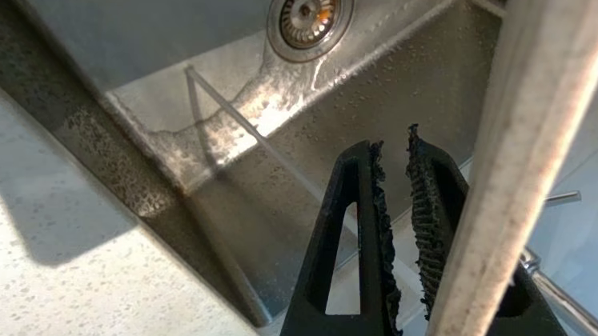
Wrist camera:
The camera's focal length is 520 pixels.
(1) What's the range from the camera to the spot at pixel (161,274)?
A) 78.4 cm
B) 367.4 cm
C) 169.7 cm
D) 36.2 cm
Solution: D
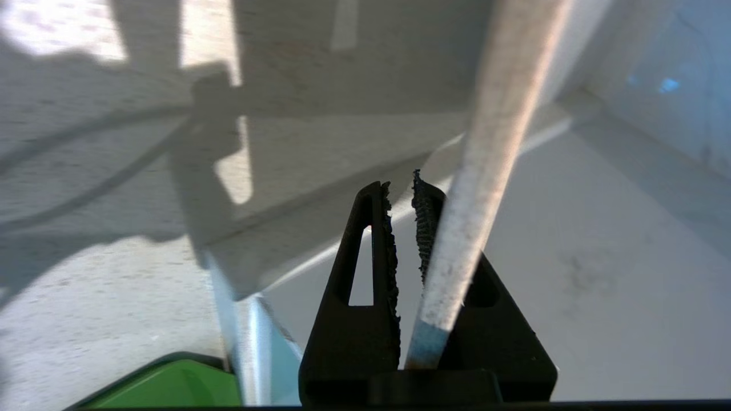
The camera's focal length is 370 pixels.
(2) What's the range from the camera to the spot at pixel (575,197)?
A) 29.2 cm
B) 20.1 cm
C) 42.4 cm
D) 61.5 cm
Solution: C
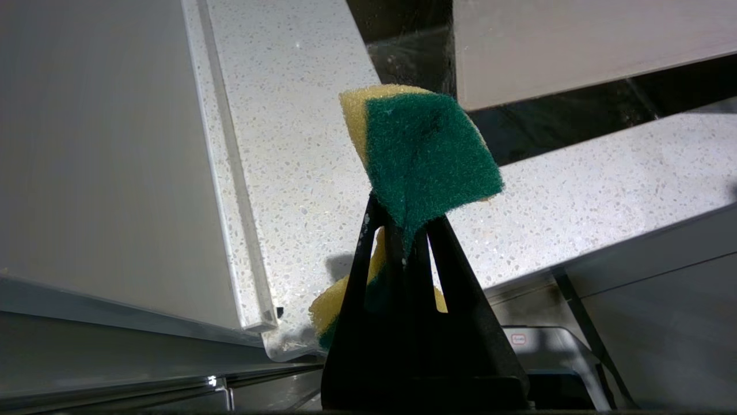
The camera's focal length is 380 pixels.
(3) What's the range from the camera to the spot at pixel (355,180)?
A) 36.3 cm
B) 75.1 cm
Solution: A
